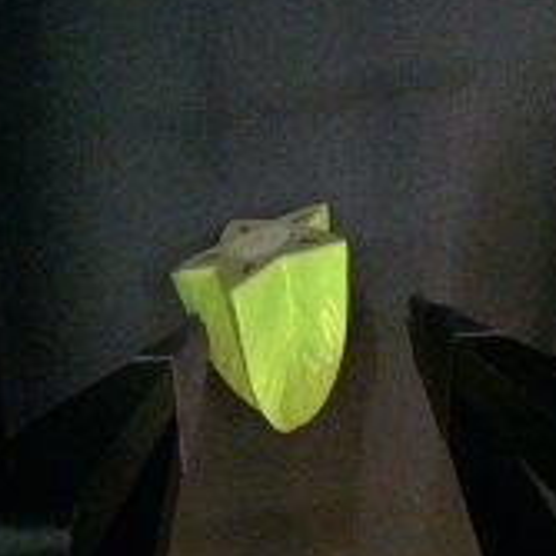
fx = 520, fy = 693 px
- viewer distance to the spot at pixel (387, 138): 16.5 cm
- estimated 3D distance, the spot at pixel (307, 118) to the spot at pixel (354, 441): 8.1 cm
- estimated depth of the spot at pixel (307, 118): 16.6 cm
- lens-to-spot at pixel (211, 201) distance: 17.0 cm
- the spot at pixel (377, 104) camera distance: 16.4 cm
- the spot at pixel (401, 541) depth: 17.6 cm
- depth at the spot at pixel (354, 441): 17.4 cm
